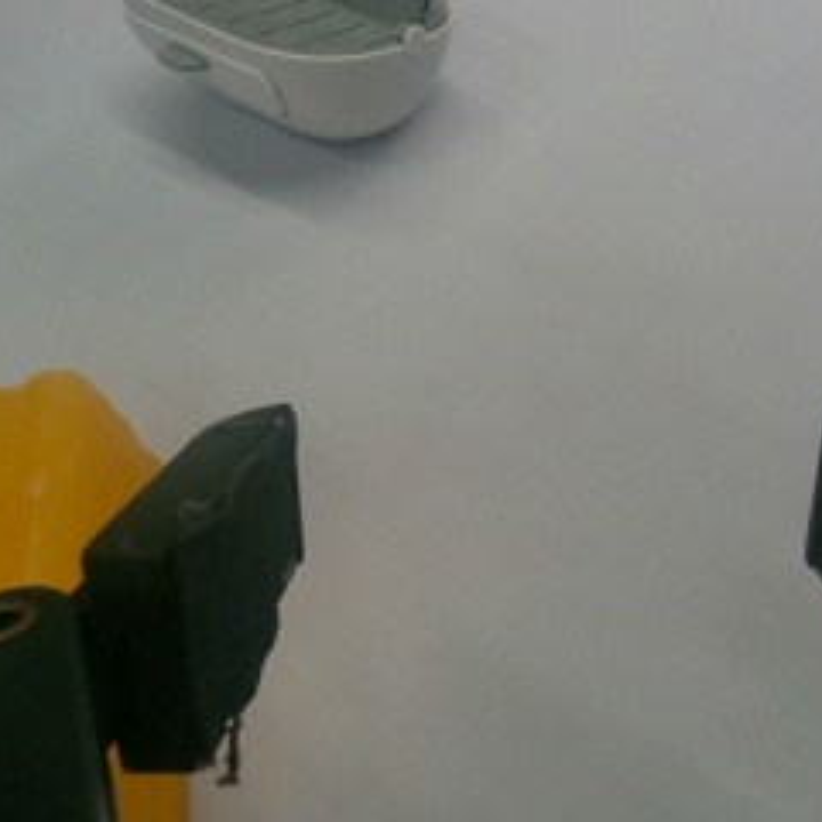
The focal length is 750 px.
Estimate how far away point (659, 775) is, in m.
0.17
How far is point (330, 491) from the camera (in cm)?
21.6
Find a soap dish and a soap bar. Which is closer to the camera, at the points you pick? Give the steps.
Soap dish: at (296, 53), depth: about 26.0 cm
Soap bar: at (25, 498), depth: about 14.4 cm
Depths: 14.4 < 26.0
Closer to the camera: soap bar
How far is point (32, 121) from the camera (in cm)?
31.6
